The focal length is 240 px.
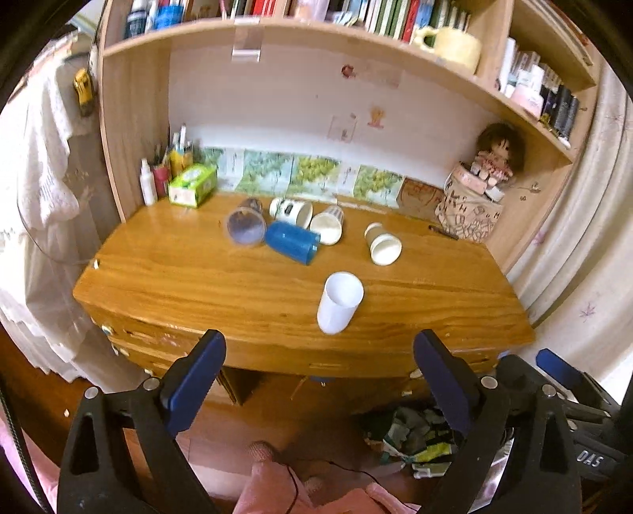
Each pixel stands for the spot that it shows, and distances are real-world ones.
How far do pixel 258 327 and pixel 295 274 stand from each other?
5.42 inches

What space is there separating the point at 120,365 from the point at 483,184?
1.372 m

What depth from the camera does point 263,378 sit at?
0.988 metres

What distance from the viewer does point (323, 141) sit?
0.659m

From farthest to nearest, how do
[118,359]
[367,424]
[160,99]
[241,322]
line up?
1. [367,424]
2. [118,359]
3. [160,99]
4. [241,322]

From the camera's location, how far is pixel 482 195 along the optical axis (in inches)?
24.62

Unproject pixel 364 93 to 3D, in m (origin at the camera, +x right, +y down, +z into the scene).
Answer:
(0.131, -0.476, 0.549)

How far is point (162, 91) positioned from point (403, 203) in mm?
877

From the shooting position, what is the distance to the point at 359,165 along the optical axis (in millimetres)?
709

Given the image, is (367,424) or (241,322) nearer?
(241,322)

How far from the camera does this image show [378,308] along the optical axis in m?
0.451

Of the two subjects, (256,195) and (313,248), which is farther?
(256,195)

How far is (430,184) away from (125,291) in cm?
90.7

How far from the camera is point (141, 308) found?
347 mm

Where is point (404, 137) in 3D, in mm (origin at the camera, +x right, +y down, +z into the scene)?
(265, -385, 635)

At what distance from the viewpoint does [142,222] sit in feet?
1.651

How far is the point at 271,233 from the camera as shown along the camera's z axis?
47.8 centimetres

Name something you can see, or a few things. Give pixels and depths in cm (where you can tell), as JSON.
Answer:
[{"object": "striped paper cup", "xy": [327, 226], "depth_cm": 53.6}, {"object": "white plastic cup", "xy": [339, 303]}, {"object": "wooden desk", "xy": [198, 285], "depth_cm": 41.1}, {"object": "white paper cup", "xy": [382, 244], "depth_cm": 51.7}, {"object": "patterned bag", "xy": [471, 206], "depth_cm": 63.2}, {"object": "printed mug", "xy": [291, 210], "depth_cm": 53.5}]
